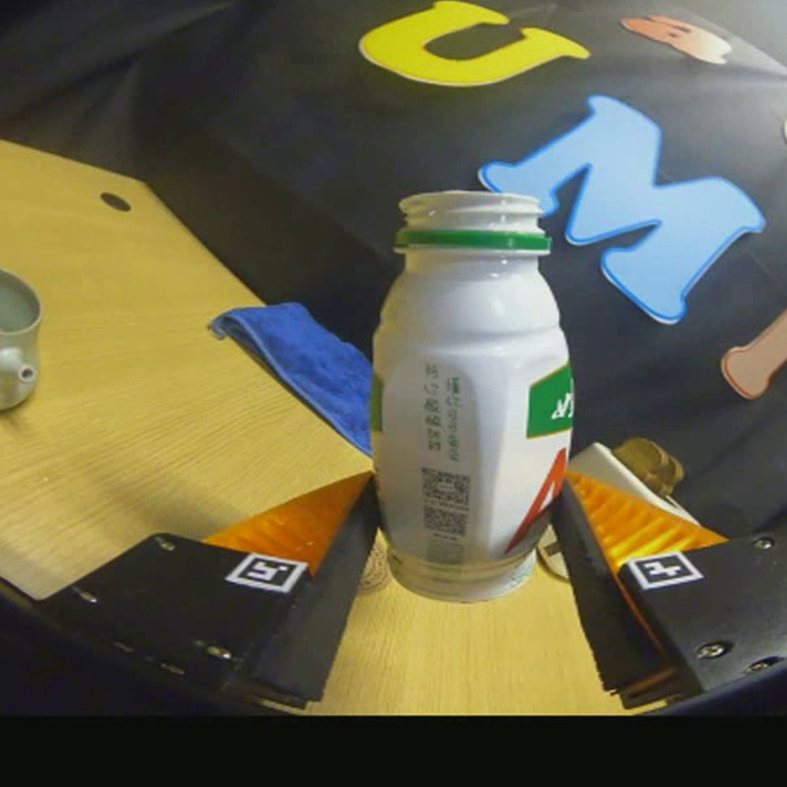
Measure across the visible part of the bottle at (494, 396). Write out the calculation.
True size: about 5.2 cm
Edges: (371, 396), (572, 396)
Apparent size = 572 - 371 = 201 px
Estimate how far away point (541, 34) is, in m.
0.47
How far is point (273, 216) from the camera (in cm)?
55.6
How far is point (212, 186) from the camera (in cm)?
55.5
